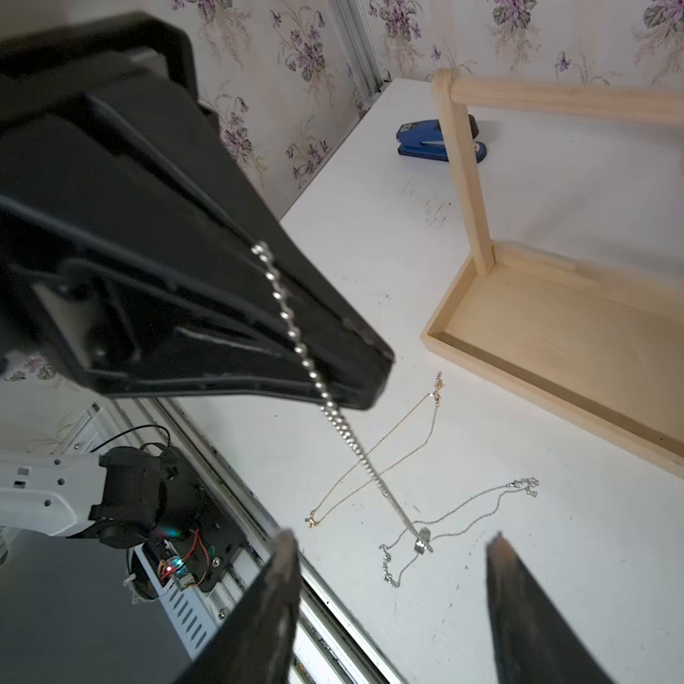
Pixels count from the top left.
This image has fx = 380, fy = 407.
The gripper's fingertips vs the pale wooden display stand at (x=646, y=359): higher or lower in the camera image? The gripper's fingertips are lower in the camera image.
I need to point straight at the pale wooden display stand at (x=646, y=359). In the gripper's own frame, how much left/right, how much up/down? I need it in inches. The gripper should go 11 inches right and 4 inches down.
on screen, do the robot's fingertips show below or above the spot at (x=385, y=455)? In the photo, the robot's fingertips are below the spot at (x=385, y=455).
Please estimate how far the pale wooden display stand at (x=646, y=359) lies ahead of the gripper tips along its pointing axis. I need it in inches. Something like 11 inches.
